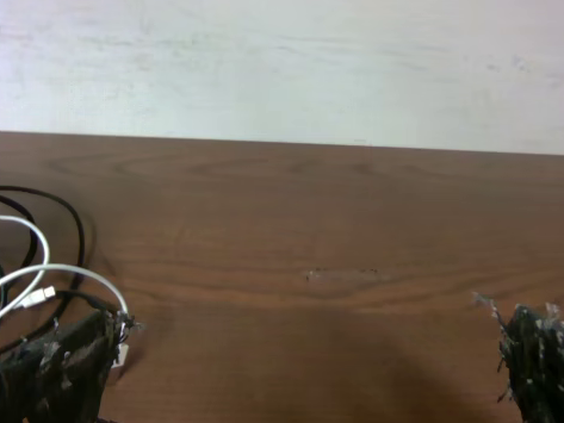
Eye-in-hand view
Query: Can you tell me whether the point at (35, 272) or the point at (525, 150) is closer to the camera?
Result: point at (35, 272)
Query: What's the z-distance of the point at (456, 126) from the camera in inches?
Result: 23
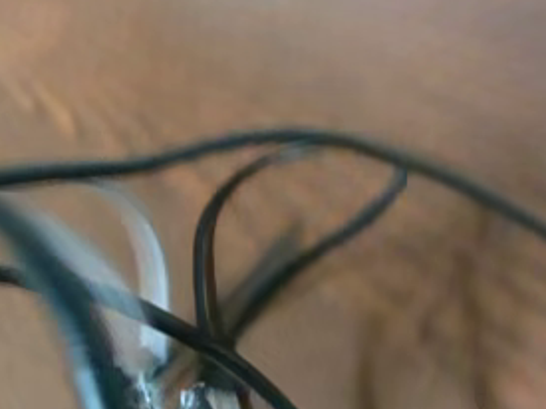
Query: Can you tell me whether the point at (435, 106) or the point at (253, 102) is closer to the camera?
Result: point at (435, 106)
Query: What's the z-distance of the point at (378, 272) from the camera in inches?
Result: 10
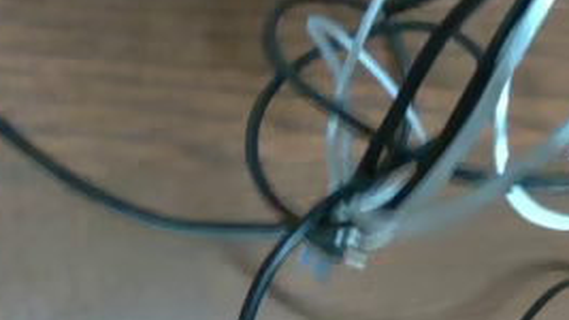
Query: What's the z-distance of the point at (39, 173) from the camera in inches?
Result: 13
